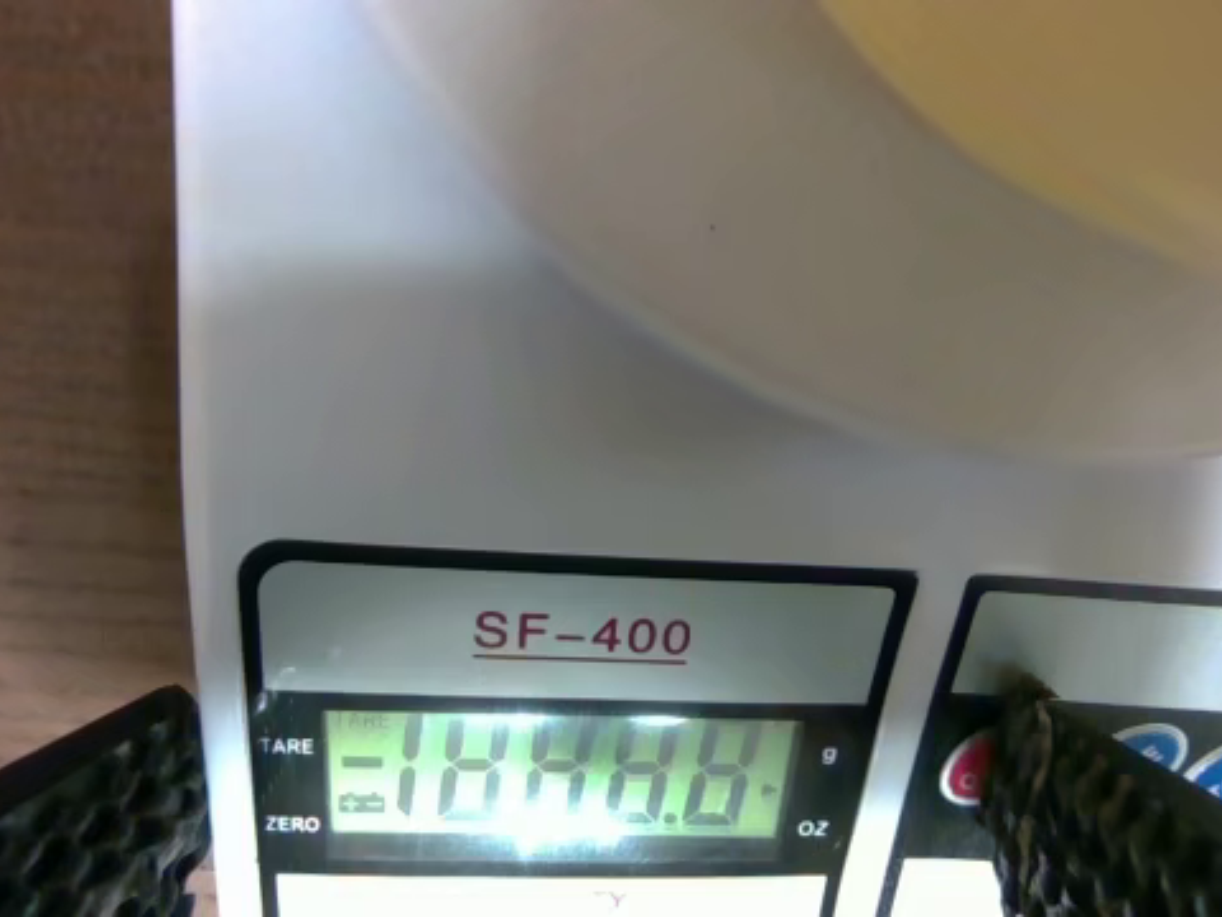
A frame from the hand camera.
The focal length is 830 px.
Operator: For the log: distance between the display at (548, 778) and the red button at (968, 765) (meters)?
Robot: Best guess: 0.048 m.
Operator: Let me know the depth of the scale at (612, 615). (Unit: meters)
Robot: I'd say 0.084 m.
